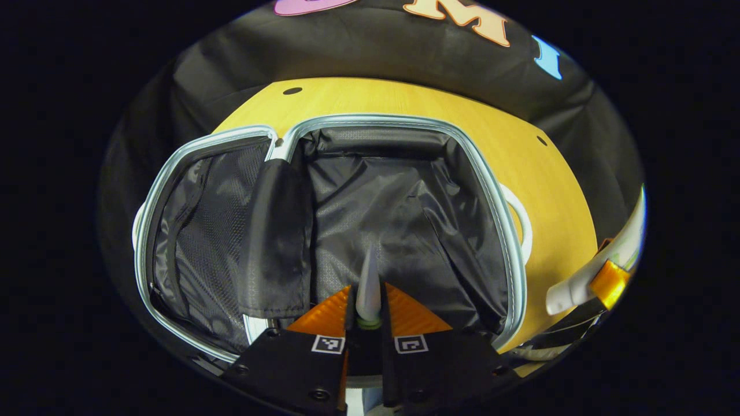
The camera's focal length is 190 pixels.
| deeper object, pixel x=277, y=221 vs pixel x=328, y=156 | Pixel x=328, y=156 |
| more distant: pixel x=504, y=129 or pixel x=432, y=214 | Pixel x=504, y=129 |
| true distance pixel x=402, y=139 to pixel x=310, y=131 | 0.12 m |
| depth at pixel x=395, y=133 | 0.21 m |
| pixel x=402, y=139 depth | 0.22 m |
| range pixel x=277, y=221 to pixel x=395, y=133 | 0.18 m |
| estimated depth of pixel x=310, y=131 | 0.20 m |
